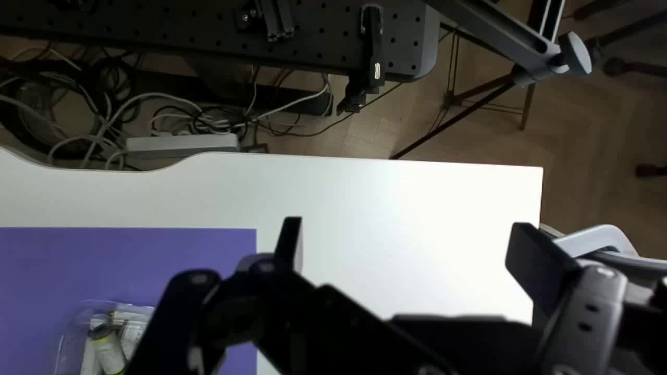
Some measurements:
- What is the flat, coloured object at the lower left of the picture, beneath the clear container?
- A purple mat.
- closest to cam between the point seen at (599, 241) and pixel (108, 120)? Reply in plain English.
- The point seen at (599, 241) is closer.
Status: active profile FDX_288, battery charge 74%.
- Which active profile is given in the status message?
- FDX_288.
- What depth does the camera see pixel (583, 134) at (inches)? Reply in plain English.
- 58.3 inches, roughly.
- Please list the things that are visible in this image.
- A white table, a purple mat, a clear plastic container with items inside, tangled cables, a black perforated panel, a wooden floor and black gripper parts are visible.
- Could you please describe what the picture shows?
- The picture shows a view from above of a white tabletop partly covered by a purple surface, with black gripper fingers in the foreground and tangled cables near the floor beyond the table edge.
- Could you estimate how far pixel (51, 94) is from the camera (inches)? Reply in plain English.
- Roughly 46.2 inches from the viewpoint.
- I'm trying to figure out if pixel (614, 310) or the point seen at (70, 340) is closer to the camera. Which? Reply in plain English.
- The closer one is pixel (614, 310).
